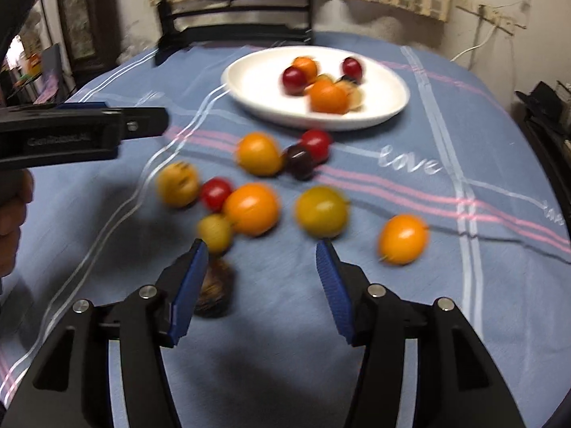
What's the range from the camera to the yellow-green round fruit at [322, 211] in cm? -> 16.0
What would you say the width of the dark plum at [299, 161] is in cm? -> 2.6
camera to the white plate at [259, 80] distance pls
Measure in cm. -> 35.1
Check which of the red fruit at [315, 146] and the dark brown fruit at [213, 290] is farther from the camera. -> red fruit
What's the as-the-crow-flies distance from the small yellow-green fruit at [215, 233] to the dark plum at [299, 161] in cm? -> 9.3
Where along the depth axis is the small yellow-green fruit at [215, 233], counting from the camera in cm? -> 16.4
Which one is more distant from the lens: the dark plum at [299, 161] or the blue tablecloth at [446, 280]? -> dark plum
